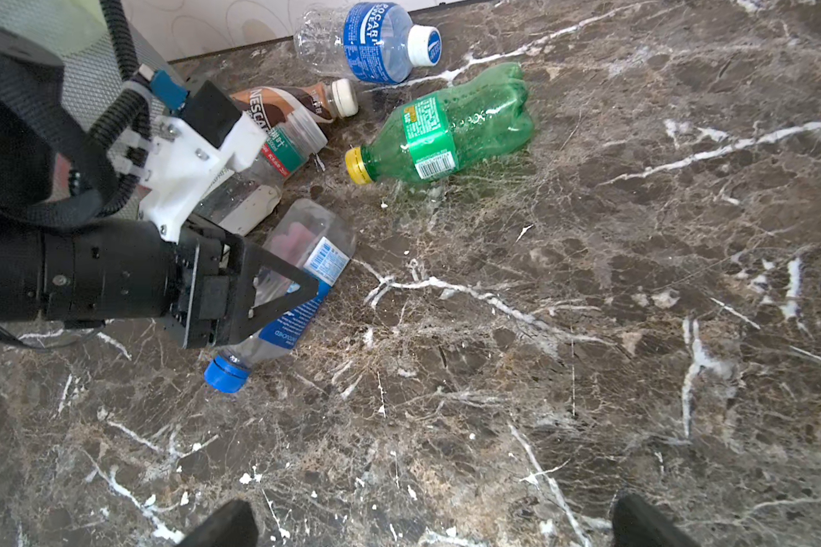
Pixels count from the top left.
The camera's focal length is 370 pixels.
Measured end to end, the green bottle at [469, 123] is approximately 155 mm.
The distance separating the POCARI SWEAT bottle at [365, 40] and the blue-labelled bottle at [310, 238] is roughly 194 mm.
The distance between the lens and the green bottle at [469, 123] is 288 mm.
